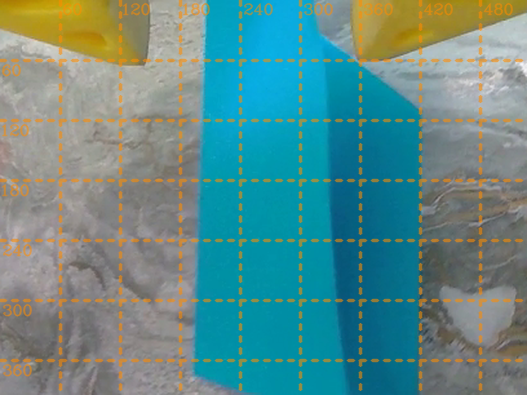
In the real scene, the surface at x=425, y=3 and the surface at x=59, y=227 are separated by 28.2 centimeters, point to point.
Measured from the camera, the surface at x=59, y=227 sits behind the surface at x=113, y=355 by 6.1 centimeters.
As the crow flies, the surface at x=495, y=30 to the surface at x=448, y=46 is 1.5 centimeters.
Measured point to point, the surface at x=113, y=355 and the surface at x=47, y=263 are 9.2 centimeters apart.
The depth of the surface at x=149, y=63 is 29.1 centimeters.
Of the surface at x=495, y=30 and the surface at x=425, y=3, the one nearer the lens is the surface at x=425, y=3.
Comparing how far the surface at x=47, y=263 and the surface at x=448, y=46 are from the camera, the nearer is the surface at x=448, y=46.
